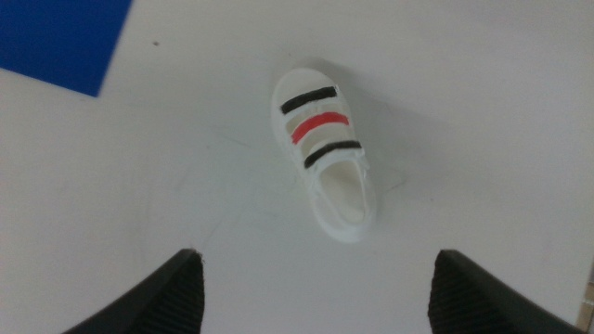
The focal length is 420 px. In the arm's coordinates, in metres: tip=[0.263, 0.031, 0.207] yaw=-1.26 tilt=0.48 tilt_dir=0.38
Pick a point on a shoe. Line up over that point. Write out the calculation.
Shoe: pixel (324, 159)
Going straight down, the gripper lands at: (314, 239)
Gap right in the picture ≈ 0.005 m
Gap up in the picture ≈ 0.054 m
Picture right, in the arm's axes = (cos(yaw), sin(yaw)) = (cos(-1.26), sin(-1.26)) = (0.306, -0.952)
Picture up, in the arm's axes = (-sin(yaw), cos(yaw)) = (0.952, 0.306)
Move = gap right * picture right + gap up * picture up = 0.005 * (0.306, -0.952) + 0.054 * (0.952, 0.306) = (0.053, 0.012) m
Target = tip + move = (0.263, 0.031) + (0.053, 0.012) = (0.316, 0.043) m
Length of the move = sqrt(0.053^2 + 0.012^2) = 0.054 m
Lined up before moving (within 0.02 m)? 0.054 >= 0.02, so no
